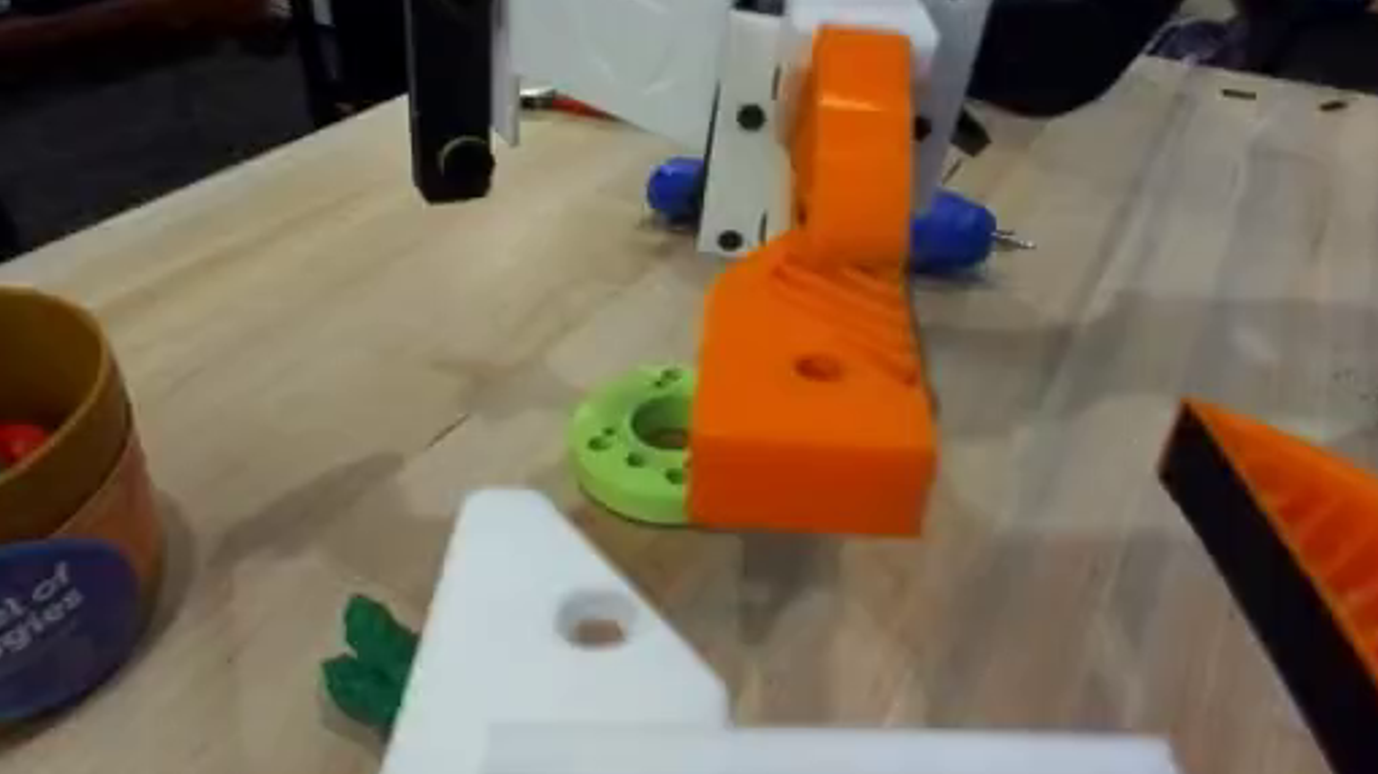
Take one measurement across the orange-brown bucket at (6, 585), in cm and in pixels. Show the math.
Actual size ≈ 15.0 cm
Edge pixels: (9, 290), (9, 723)
Size in the image = 723 - 290 = 433 px
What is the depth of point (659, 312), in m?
0.532
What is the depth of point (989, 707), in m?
0.337
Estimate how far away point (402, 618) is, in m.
0.361
